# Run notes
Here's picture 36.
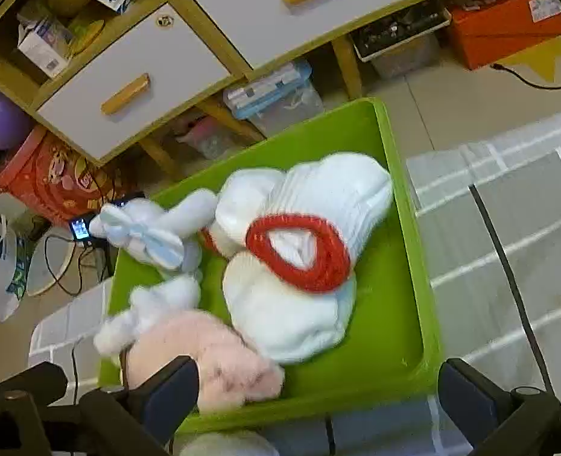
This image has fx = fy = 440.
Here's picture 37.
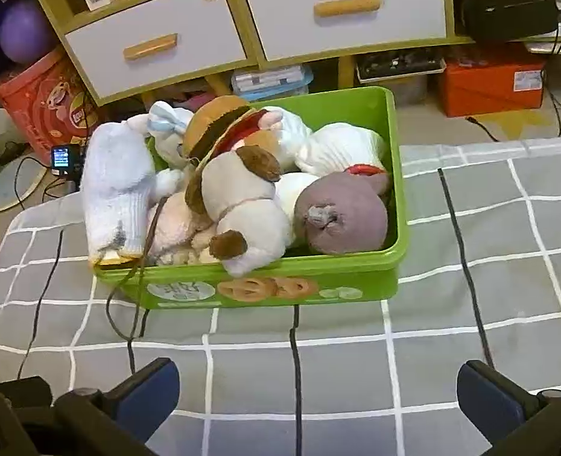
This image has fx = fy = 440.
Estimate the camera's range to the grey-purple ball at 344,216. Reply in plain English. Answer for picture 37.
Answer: The photo places the grey-purple ball at 344,216 at a depth of 28.0 centimeters.
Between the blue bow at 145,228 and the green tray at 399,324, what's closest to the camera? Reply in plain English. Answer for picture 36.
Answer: Out of the blue bow at 145,228 and the green tray at 399,324, closest to the camera is the green tray.
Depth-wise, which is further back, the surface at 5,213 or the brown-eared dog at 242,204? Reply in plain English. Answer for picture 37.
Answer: Looking at the surface at 5,213 and the brown-eared dog at 242,204, the one further back is the surface at 5,213.
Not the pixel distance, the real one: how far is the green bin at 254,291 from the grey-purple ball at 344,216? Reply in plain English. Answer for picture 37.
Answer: The straight-line distance between the green bin at 254,291 and the grey-purple ball at 344,216 is 10.2 centimeters.
